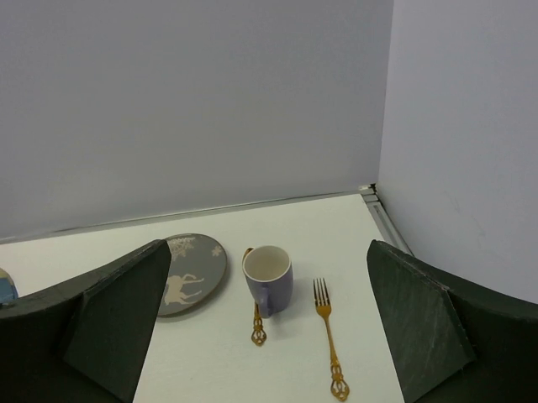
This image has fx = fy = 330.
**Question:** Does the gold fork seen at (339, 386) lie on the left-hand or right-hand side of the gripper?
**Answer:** right

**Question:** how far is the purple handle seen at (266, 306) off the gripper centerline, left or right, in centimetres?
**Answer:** 0.1 cm left

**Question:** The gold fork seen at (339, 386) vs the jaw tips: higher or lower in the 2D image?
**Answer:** lower

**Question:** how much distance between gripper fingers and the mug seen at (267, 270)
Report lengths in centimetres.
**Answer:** 43.8 cm

